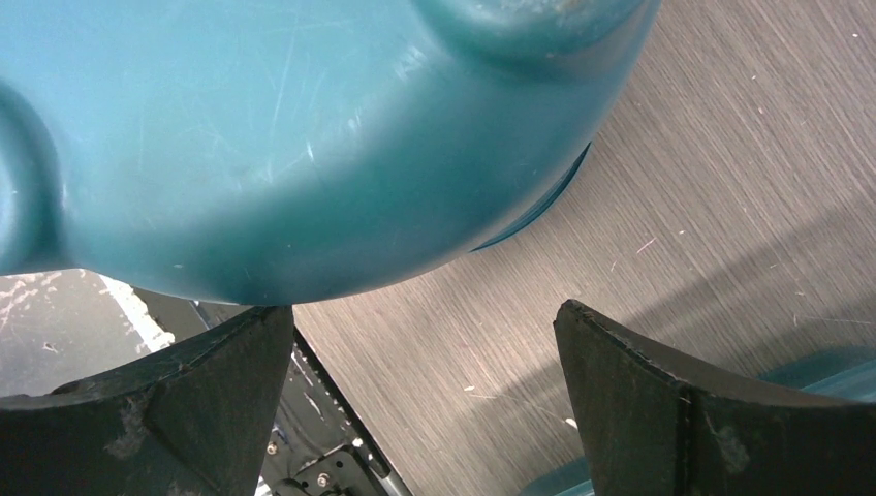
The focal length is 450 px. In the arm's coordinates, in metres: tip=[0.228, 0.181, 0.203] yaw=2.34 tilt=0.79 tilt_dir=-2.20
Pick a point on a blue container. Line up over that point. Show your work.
Blue container: pixel (269, 152)
Going straight down, the gripper lands at: (471, 253)
Error right in the picture ≈ -0.019 m
Error up in the picture ≈ 0.044 m
Picture right, in the arm's axes = (cos(yaw), sin(yaw)) = (cos(2.34), sin(2.34)) = (-0.696, 0.718)
Picture up, in the arm's axes = (-sin(yaw), cos(yaw)) = (-0.718, -0.696)
Move = error right × picture right + error up × picture up = -0.019 × (-0.696, 0.718) + 0.044 × (-0.718, -0.696) = (-0.018, -0.044) m
New position = tip + move = (0.228, 0.181) + (-0.018, -0.044) = (0.210, 0.137) m
Length of the move = √((-0.018)² + (-0.044)²) = 0.048 m
Already lined up (within 0.02 m)? 0.048 ≥ 0.02, so no
